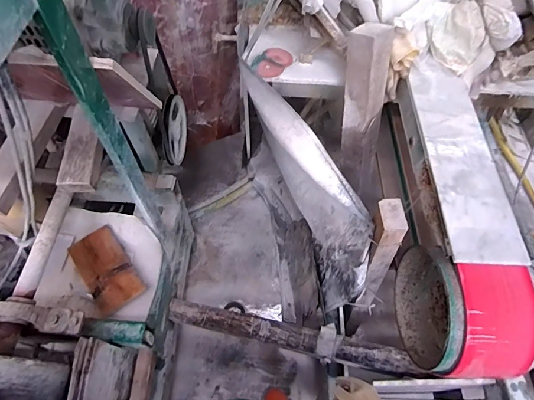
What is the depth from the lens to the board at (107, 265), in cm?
98.3
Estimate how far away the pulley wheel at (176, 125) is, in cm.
106.9
